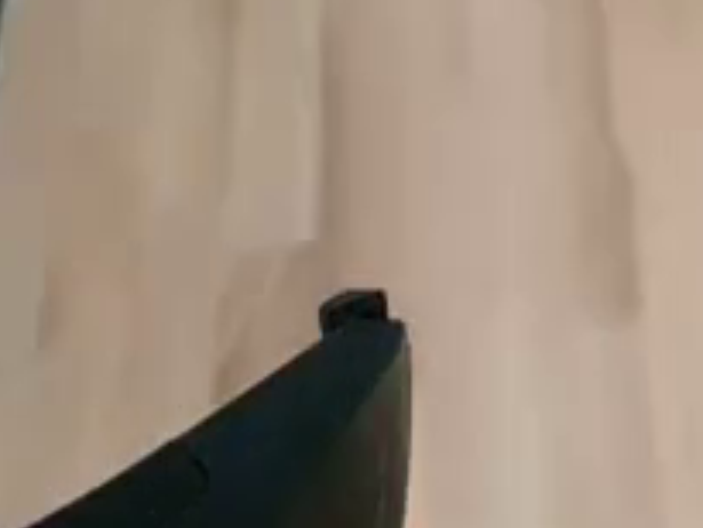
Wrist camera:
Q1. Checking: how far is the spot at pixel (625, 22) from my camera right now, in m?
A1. 0.487 m

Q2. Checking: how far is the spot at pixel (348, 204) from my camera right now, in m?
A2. 0.507 m

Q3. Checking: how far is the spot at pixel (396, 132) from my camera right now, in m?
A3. 0.512 m

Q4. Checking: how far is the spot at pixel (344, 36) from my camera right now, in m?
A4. 0.547 m

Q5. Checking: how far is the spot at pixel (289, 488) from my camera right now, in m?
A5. 0.070 m

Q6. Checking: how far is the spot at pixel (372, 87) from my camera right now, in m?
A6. 0.527 m

